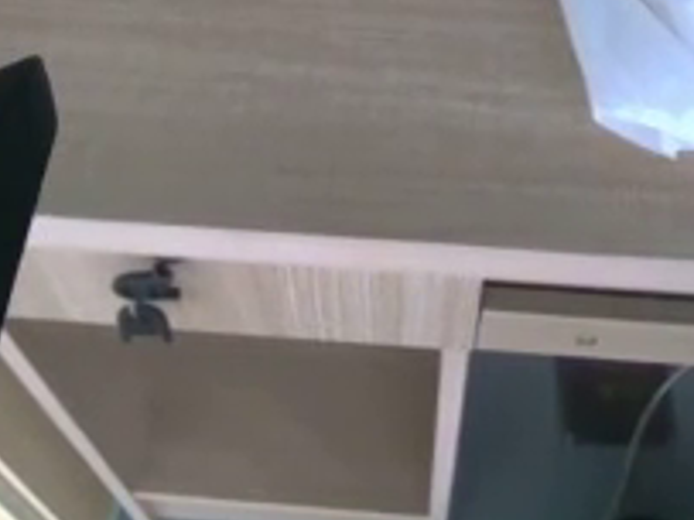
The range from the camera to the spot at (234,497) is 102 centimetres.
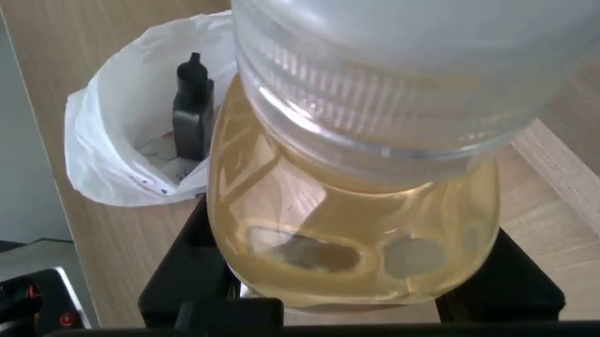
The range from the camera to the spot at (32,19) is 45 centimetres.
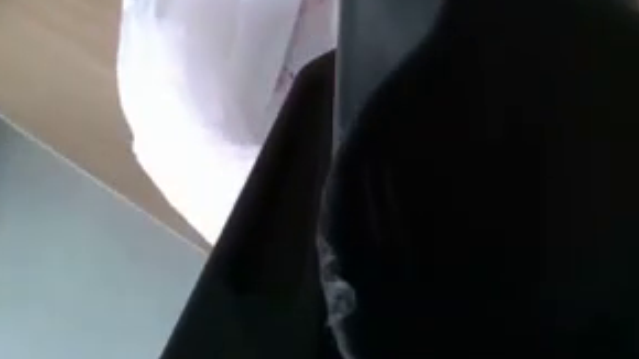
The range from the camera to the spot at (258,109) is 53 centimetres.
